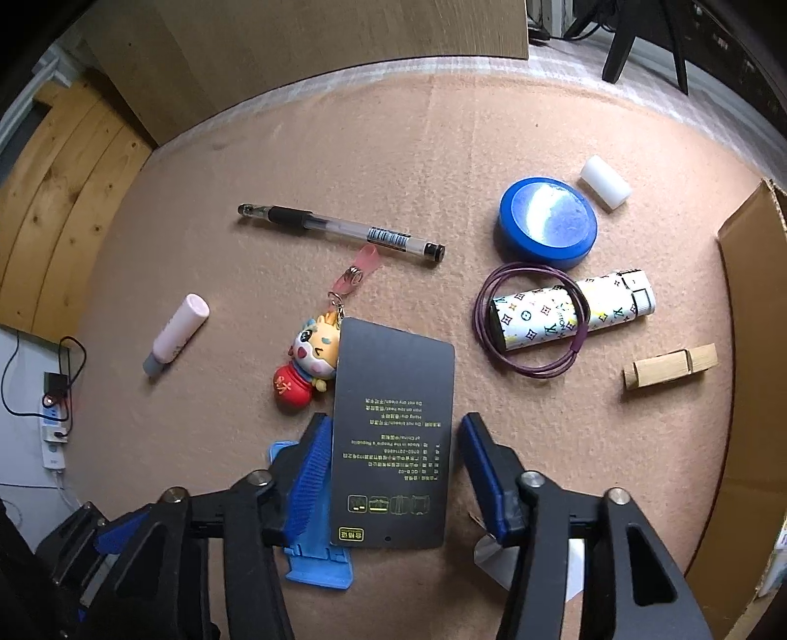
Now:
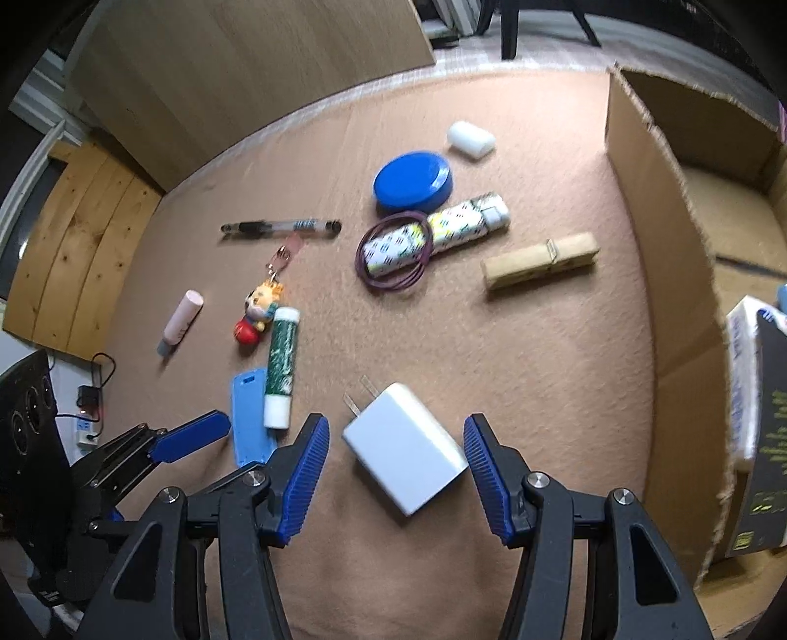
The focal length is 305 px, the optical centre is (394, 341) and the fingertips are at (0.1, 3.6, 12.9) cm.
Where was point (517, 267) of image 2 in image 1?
[664, 376]
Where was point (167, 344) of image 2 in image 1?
[158, 362]
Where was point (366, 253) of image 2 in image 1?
[501, 315]
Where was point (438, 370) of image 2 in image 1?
[568, 474]
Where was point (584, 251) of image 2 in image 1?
[709, 365]
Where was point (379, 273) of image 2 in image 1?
[514, 347]
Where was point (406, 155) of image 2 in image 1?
[540, 180]
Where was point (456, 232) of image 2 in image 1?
[610, 315]
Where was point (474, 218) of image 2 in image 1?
[626, 300]
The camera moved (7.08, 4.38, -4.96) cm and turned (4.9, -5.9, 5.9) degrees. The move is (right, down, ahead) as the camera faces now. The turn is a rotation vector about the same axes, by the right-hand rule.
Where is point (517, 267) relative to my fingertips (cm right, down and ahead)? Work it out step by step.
In image 1: (664, 376)
Lens distortion: too large to triangulate
Estimated depth ≈ 12.8 cm
Right of the camera ≈ 5.6 cm
Down from the camera ≈ -3.4 cm
From the fingertips = (right, down, depth) − fingertips = (5.6, -3.4, 12.8) − (0.1, 3.6, 12.9) = (5.5, -7.0, -0.1) cm
Is that point where the fingertips would close? no
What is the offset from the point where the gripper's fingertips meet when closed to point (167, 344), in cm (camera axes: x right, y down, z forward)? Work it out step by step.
In image 1: (158, 362)
Lens distortion: too large to triangulate
Estimated depth ≈ 23.3 cm
Right of the camera ≈ -21.8 cm
Down from the camera ≈ 0.3 cm
From the fingertips = (right, down, depth) − fingertips = (-21.8, 0.3, 23.3) − (0.1, 3.6, 12.9) = (-21.9, -3.3, 10.4) cm
Is that point where the fingertips would close? no
